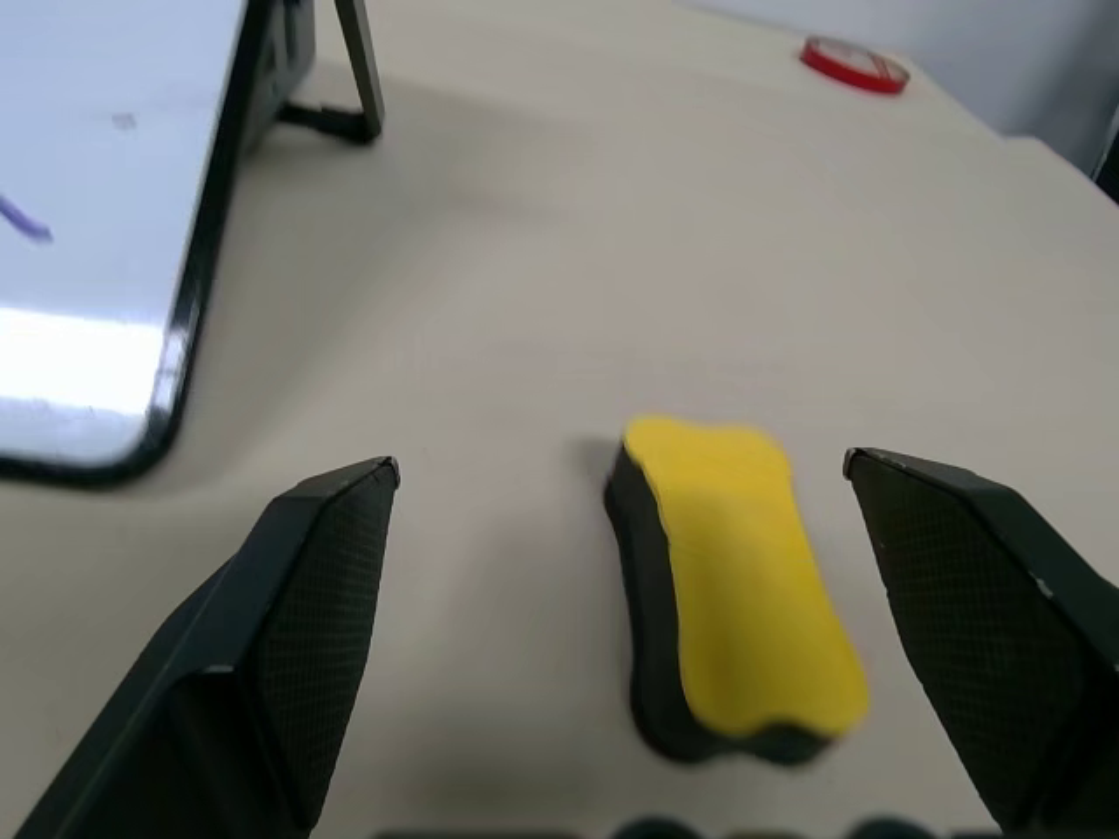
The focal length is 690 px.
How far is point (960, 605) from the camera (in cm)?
7.6
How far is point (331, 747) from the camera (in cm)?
7.5
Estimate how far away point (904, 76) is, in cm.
52.3
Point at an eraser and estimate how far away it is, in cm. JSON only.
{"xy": [736, 588], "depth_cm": 13.7}
